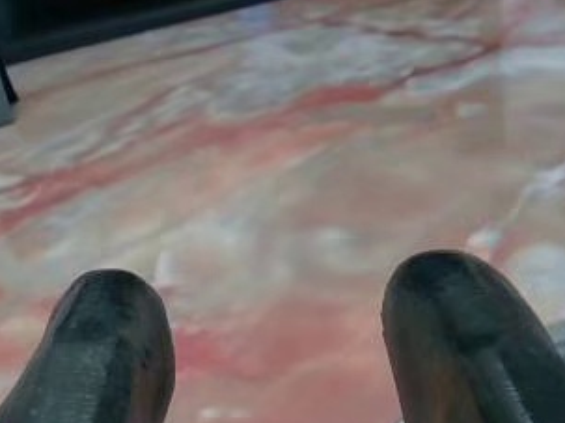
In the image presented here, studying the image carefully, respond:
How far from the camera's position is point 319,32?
2.164 ft

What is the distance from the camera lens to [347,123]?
45.6 centimetres

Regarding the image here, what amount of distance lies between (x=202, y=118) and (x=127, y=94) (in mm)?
122

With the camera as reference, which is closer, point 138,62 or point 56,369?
point 56,369

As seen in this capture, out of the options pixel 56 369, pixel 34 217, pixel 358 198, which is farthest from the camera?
pixel 34 217

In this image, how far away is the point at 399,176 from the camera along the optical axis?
0.380 metres

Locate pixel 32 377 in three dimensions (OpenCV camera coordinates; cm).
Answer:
(-2.5, 1.7, 7.3)

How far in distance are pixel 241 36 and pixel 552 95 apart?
34.7 cm

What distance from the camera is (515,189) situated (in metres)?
0.346

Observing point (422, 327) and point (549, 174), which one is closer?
point (422, 327)

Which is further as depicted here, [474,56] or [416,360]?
[474,56]

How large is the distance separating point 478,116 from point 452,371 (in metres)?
0.369

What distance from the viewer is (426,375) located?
0.089 metres

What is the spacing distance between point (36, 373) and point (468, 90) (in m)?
0.427

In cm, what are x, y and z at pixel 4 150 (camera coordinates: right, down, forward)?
(-20.2, -4.4, 54.5)

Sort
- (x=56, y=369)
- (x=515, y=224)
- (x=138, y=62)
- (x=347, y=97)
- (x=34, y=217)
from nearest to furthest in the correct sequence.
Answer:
1. (x=56, y=369)
2. (x=515, y=224)
3. (x=34, y=217)
4. (x=347, y=97)
5. (x=138, y=62)

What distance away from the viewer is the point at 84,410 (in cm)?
6.7

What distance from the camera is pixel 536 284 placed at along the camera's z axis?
27.9 centimetres

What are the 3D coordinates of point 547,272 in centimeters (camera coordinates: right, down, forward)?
(9.7, 2.3, 28.4)

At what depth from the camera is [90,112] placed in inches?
22.95

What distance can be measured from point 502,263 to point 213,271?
119mm

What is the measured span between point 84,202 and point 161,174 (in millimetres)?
47

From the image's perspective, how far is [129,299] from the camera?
0.093m
